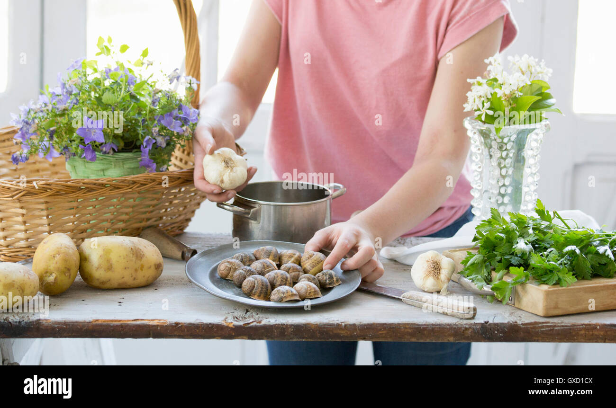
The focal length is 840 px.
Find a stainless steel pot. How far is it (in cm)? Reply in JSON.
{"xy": [282, 210], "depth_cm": 133.0}
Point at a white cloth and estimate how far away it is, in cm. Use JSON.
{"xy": [467, 239], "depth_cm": 135.5}
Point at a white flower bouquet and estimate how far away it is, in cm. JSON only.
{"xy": [511, 92], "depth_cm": 132.0}
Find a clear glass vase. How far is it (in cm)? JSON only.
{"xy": [504, 166], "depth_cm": 134.2}
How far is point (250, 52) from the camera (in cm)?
168.1
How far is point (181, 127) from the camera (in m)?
1.384
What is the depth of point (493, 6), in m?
1.495
